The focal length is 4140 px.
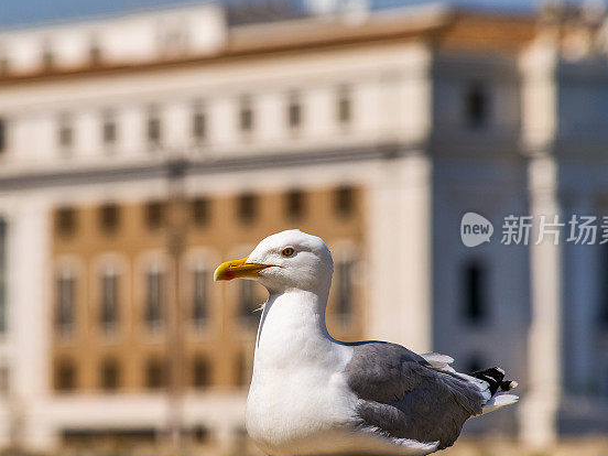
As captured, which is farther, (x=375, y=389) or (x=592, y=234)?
(x=592, y=234)

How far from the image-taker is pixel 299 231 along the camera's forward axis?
35.7 ft

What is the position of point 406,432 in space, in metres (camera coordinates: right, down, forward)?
(0.27, 0.53, 10.71)

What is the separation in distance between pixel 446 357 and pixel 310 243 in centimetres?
82

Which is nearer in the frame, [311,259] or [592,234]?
[311,259]

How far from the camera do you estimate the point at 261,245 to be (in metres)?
10.7

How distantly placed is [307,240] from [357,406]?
1.69 ft

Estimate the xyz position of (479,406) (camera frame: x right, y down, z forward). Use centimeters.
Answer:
(48, 49, 1122)

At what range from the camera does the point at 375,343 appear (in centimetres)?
1084

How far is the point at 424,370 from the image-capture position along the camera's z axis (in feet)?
36.0

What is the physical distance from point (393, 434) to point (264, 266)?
1.79 feet

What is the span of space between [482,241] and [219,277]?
2107 millimetres

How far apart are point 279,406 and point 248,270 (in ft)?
1.29

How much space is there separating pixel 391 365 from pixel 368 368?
17cm

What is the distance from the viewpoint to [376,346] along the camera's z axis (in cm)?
1090

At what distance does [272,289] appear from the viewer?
10.7 metres

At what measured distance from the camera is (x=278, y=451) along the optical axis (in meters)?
10.6

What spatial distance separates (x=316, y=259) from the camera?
10696mm

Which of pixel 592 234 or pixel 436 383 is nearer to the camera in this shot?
pixel 436 383

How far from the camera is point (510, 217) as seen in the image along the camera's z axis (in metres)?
14.2

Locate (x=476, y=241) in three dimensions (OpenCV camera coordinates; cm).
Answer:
(51, 4, 1233)
